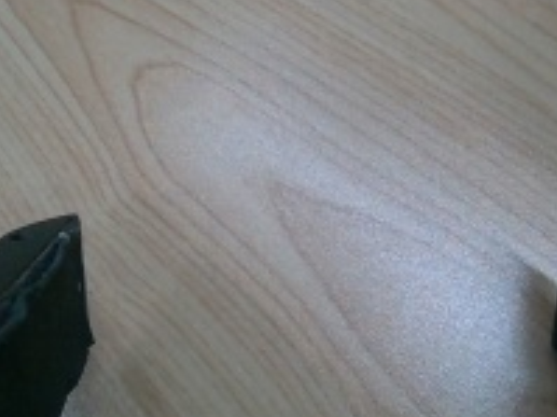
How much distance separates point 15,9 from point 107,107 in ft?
0.130

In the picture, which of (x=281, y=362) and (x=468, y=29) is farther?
(x=468, y=29)

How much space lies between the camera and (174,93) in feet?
0.430

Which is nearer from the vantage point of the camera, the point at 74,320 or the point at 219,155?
the point at 74,320

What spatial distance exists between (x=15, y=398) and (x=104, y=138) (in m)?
0.071

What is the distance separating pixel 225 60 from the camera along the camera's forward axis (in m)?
0.133

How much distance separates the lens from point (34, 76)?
13.6 centimetres

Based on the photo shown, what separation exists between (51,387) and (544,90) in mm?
105

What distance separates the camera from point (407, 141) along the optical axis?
121mm

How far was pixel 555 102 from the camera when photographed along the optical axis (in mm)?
122

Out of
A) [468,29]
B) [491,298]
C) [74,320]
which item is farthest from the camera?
[468,29]

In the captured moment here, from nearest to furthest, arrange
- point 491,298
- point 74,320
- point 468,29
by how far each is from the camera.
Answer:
point 74,320 < point 491,298 < point 468,29

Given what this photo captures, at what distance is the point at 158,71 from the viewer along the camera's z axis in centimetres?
13.4

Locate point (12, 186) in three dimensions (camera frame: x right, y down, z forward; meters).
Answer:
(-0.055, -0.005, 0.126)

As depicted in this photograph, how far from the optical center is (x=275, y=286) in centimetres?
11.2

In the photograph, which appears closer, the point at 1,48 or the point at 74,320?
the point at 74,320

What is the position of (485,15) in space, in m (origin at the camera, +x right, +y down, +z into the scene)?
(0.044, -0.042, 0.132)

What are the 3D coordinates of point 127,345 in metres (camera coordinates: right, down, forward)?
(-0.028, 0.025, 0.110)

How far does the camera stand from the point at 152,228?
119 mm

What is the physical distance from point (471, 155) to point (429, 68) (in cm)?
2.2

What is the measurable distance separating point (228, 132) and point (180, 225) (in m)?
0.022

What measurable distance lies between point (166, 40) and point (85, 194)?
40 millimetres

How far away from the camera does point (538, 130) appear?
12.0 centimetres
